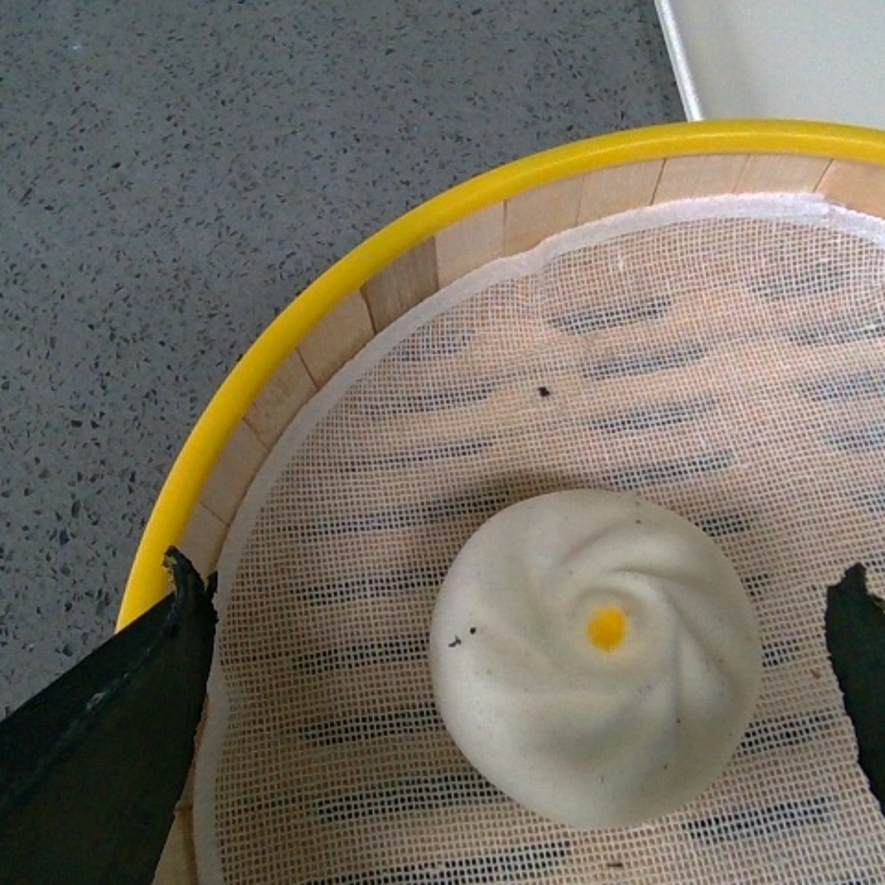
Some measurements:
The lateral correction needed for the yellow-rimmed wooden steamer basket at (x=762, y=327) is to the right.
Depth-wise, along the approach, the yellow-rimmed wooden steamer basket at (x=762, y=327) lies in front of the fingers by 3 in.
